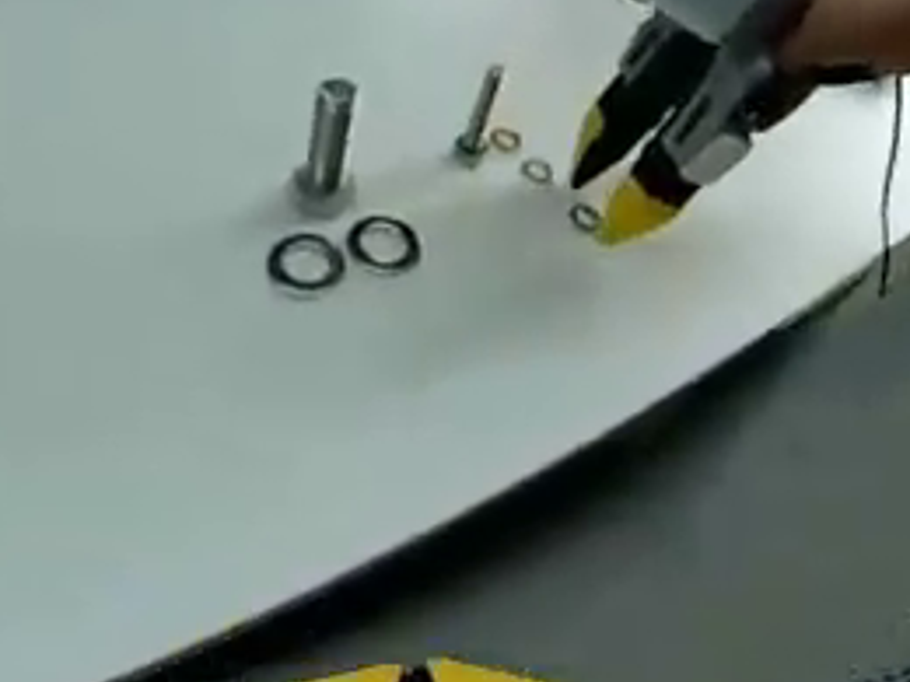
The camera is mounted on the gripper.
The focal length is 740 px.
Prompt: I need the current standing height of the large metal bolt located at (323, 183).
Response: About 6.6 cm.

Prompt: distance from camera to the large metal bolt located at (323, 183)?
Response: About 34.6 cm.

